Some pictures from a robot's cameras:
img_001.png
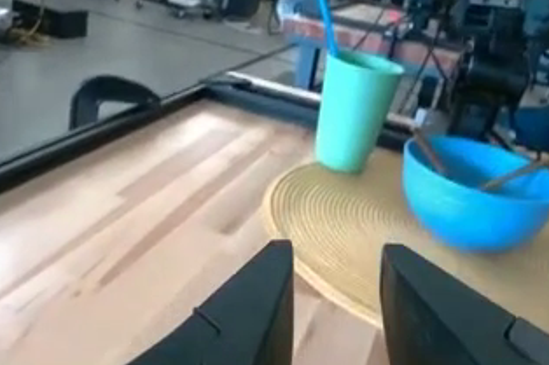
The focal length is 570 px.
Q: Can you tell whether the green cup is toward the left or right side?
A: Right.
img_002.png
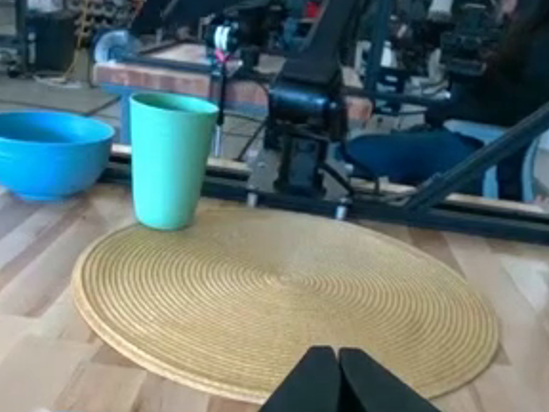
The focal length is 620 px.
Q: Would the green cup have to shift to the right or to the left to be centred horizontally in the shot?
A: Right.
